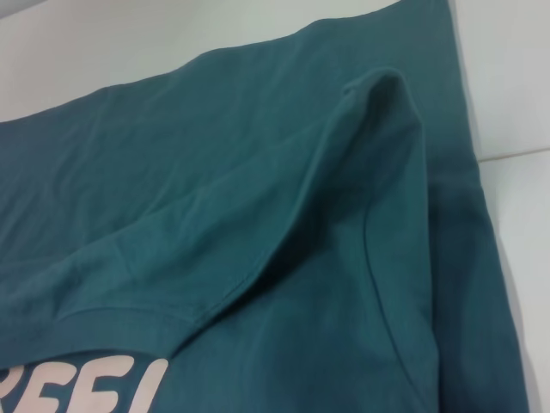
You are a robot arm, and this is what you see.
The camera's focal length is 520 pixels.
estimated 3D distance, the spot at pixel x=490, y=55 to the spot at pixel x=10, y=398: 38.2 cm
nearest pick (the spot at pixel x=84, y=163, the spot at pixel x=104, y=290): The spot at pixel x=104, y=290
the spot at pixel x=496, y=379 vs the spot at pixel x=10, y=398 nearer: The spot at pixel x=496, y=379
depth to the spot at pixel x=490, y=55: 36.9 cm
